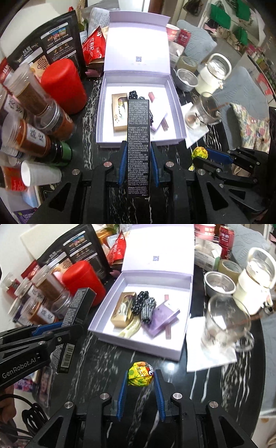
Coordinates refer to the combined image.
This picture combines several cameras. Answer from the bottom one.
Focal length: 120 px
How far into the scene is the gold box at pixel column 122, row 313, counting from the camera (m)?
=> 0.294 m
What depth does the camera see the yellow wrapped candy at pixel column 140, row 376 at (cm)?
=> 10.9 cm
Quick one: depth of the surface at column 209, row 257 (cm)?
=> 28.9 cm
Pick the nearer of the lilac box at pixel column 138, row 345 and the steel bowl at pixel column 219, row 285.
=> the lilac box
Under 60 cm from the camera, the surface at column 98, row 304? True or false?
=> true
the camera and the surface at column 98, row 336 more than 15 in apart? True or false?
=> false
